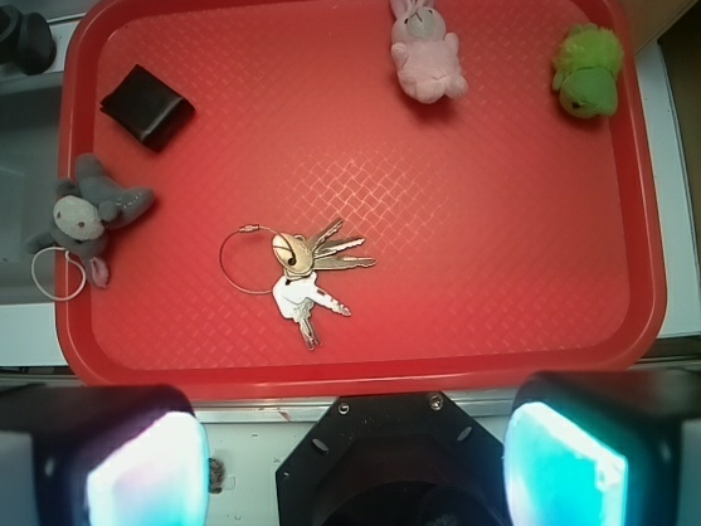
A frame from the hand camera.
distance the keys near [305, 272] and point [116, 305]
(in metres)
Answer: 0.137
distance camera point [116, 305]
(in metres)
Answer: 0.284
Can you tell how far point [168, 243] is from the camera? (in metres)
Answer: 0.287
Can you measure point [86, 149] to point [326, 131]? (in metres)
Answer: 0.176
